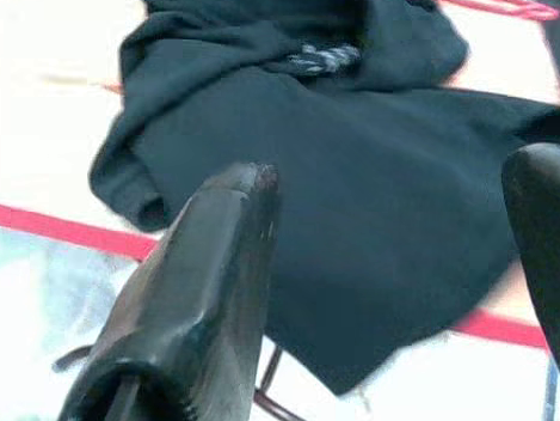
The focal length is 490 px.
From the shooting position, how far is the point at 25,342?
3.537ft

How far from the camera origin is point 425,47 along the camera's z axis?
1.062ft

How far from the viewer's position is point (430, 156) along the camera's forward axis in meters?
0.23

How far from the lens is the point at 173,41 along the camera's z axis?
28.4 cm

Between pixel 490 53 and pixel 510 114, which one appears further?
pixel 490 53

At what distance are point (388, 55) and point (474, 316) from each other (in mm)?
185

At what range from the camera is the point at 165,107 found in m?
0.25

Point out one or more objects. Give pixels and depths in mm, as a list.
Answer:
- garment (328, 134): 243 mm

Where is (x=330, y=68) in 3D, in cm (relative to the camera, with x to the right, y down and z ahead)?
(3.2, -9.0, 30.1)

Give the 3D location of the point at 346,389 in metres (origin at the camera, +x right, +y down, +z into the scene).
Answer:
(0.026, 0.069, 0.188)

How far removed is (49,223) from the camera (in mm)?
235

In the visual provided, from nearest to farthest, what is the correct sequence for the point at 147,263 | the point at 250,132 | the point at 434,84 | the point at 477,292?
the point at 147,263, the point at 477,292, the point at 250,132, the point at 434,84

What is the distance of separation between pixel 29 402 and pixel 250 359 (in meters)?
1.05

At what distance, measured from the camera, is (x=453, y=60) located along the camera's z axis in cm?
34.1

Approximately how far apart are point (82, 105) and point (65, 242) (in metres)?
0.13

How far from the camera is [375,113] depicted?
274 mm

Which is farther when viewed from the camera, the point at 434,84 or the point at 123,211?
the point at 434,84
